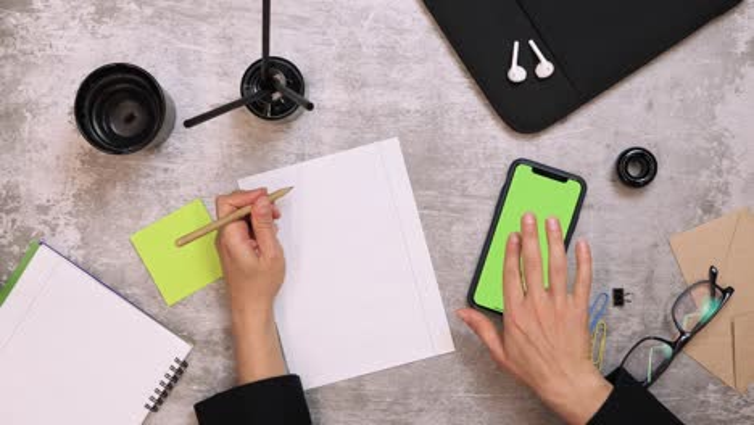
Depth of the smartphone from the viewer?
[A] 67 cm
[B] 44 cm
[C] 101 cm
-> C
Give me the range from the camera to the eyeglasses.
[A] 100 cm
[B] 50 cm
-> A
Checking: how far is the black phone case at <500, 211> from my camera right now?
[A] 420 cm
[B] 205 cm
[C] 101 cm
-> C
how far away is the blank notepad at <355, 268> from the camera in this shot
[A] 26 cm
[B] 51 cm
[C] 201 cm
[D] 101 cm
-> D
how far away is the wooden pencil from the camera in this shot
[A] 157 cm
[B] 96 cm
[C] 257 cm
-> B
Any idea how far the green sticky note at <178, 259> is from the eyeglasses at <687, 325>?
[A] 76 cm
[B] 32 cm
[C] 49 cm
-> C
